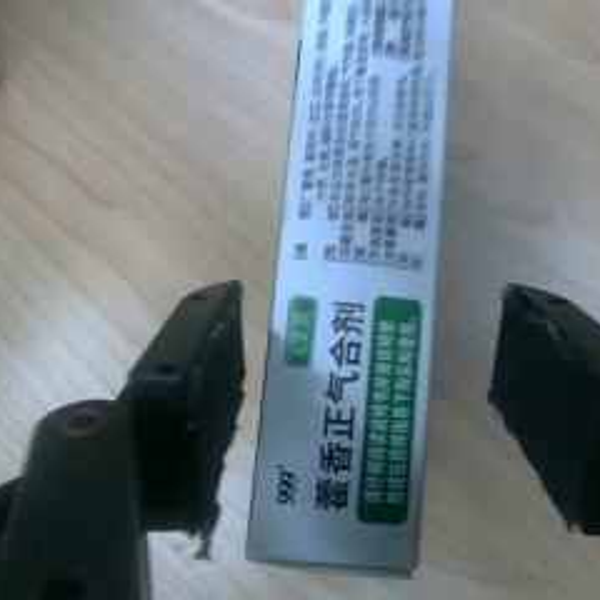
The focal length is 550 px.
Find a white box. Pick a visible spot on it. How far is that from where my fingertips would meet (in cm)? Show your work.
Where the fingertips would meet: pixel (359, 331), depth ≈ 11.2 cm
White box: pixel (351, 318), depth ≈ 9.0 cm
Forward = object depth - fingertip depth = 9.0 - 11.2 = -2.2 cm
Right of the fingertips ≈ -0.3 cm
Down from the fingertips ≈ -0.3 cm
Straight-line distance = √(forward² + right² + down²) = √((-2.2)² + (-0.3)² + (-0.3)²) = 2.2 cm
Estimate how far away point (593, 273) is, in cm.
18.4
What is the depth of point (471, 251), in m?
0.186
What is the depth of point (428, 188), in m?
0.093
